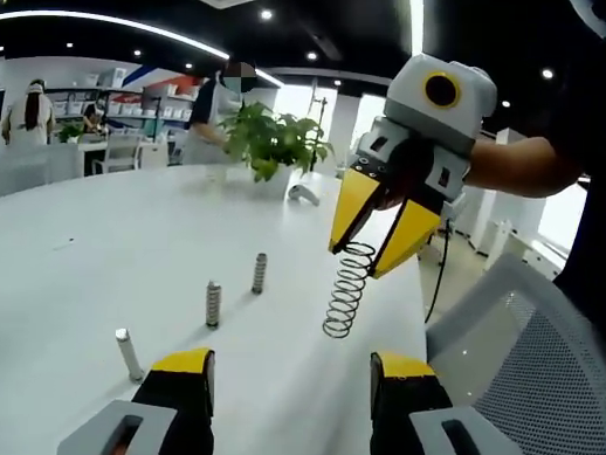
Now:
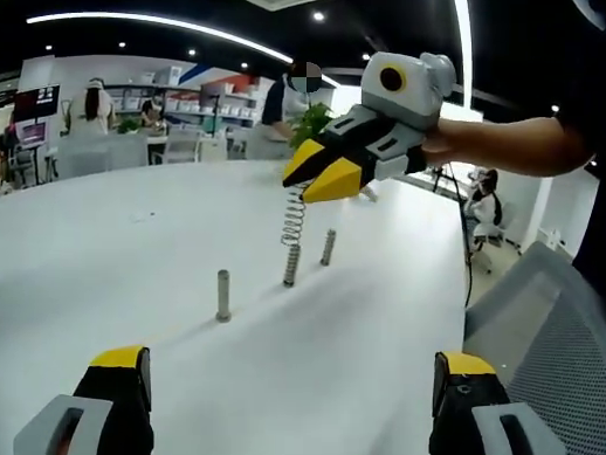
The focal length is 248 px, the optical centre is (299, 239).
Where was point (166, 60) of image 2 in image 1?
[112, 61]
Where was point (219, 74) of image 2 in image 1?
[163, 75]
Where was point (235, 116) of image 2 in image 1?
[178, 118]
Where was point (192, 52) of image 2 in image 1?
[137, 52]
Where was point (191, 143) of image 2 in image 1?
[131, 148]
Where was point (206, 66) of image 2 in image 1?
[151, 67]
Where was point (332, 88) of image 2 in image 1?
[275, 88]
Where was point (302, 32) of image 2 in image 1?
[248, 31]
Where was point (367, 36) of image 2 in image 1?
[315, 35]
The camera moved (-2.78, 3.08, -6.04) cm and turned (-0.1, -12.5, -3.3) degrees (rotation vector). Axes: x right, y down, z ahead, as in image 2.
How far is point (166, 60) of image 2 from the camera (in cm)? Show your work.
Same point in image 1: (112, 61)
Lens distortion: too large to triangulate
Depth by eye ≈ 343.8 cm
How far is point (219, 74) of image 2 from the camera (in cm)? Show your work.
Same point in image 1: (163, 75)
Lens distortion: too large to triangulate
Depth by eye ≈ 424.6 cm
